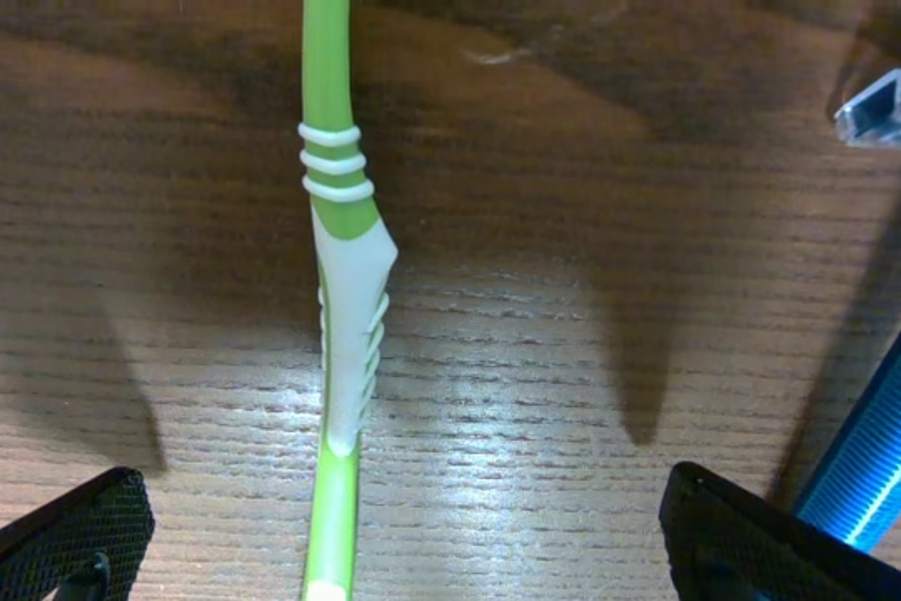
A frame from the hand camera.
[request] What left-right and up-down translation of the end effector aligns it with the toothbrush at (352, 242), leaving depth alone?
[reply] That's 0.005 meters left and 0.047 meters up.
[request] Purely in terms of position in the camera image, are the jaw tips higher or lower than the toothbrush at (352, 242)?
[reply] In the camera image, the jaw tips appear lower than the toothbrush at (352, 242).
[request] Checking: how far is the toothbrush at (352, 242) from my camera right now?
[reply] Somewhere near 0.075 meters.
